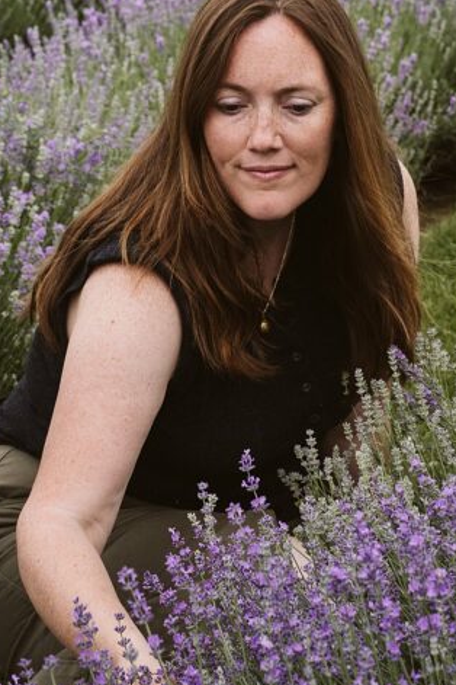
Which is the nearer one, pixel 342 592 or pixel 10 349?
pixel 342 592

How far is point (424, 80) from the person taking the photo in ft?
17.6

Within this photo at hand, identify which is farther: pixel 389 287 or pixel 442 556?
pixel 389 287

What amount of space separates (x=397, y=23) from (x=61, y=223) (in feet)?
6.74

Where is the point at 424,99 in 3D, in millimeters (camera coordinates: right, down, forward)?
(735, -905, 5283)

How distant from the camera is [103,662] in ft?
5.43

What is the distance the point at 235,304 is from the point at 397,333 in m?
0.43

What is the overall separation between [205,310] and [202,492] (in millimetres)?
549

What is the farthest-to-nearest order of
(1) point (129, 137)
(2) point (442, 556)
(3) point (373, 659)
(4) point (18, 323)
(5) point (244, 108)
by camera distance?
(1) point (129, 137)
(4) point (18, 323)
(5) point (244, 108)
(2) point (442, 556)
(3) point (373, 659)

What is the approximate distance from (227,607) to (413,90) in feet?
12.2

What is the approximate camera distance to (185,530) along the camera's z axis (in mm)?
2698

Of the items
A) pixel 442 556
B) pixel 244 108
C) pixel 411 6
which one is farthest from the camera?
pixel 411 6

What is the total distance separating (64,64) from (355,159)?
2.49m

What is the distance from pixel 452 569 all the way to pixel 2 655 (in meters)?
1.23

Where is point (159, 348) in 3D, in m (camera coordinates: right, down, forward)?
(-0.11, 0.01, 2.30)

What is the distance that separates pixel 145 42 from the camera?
5107 mm

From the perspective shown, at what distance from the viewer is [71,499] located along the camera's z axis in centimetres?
220

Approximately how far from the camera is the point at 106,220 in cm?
243

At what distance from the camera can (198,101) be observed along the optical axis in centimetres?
236

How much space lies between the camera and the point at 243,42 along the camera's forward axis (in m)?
2.33

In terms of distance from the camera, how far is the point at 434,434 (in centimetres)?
239

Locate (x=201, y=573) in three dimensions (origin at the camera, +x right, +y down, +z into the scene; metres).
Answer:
(-0.04, 0.33, 2.10)

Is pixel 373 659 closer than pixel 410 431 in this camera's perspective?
Yes
